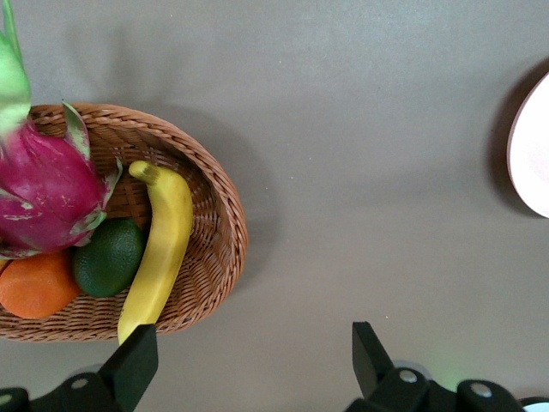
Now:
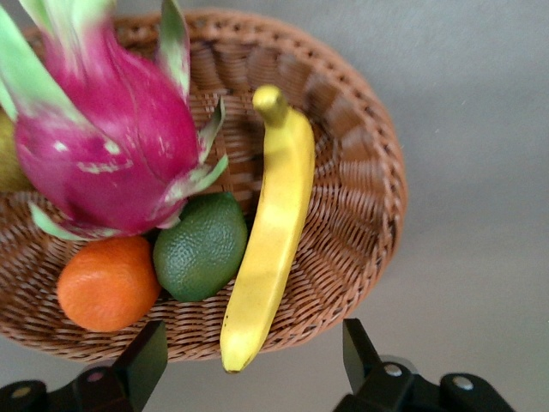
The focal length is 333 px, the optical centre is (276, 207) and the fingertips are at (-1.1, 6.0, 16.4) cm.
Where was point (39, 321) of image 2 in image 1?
out of view
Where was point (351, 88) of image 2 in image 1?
[203, 162]
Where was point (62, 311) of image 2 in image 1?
[3, 302]
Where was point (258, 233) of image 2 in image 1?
[148, 252]
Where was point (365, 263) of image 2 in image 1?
[224, 274]
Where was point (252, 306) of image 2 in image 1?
[140, 304]
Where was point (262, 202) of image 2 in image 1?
[151, 230]
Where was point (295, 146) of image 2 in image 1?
[168, 195]
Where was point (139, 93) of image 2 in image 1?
[47, 168]
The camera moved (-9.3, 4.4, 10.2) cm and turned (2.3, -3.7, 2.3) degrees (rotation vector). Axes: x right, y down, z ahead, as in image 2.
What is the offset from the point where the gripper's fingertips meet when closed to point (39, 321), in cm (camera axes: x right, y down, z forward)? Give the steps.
Same point in image 1: out of view, so can't triangulate
Estimated depth ≈ 26.2 cm
Right of the camera ≈ -18.9 cm
Down from the camera ≈ 9.1 cm
Offset = (right, down, depth) - fingertips = (-18.9, 9.1, 26.2) - (-1.1, 6.0, 16.4) = (-17.8, 3.1, 9.8) cm
Would the fingertips close on that exact spot? no
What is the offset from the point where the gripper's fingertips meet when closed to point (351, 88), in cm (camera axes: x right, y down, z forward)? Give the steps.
Same point in image 1: (203, 162)
Lens distortion: small
With the camera's turn undone = (203, 162) rotated by (-2.3, 3.7, -2.3) degrees = (224, 178)
Shift in x = 224 - 351 = -127 px
Pixels from centre = 224 - 276 = -52 px
Depth = (focal length · move right - pixels from centre · move ahead) / shift = (333 · (-9.3) - (-52) · 10.2) / (-127) = (-3096.9 - (-530.4)) / (-127) = -2566.5 / (-127) = 20.2 cm
Right of the camera = (x - centre x) · depth / focal length = (351 - 276) · 20.2 / 333 = 4.5 cm
Down from the camera = (y - centre y) · depth / focal length = (88 - 207) · 20.2 / 333 = -7.2 cm
Offset = (right, down, depth) - fingertips = (4.5, -7.2, 20.2) - (-1.1, 6.0, 16.4) = (5.6, -13.2, 3.8) cm
Would the fingertips close on that exact spot? no
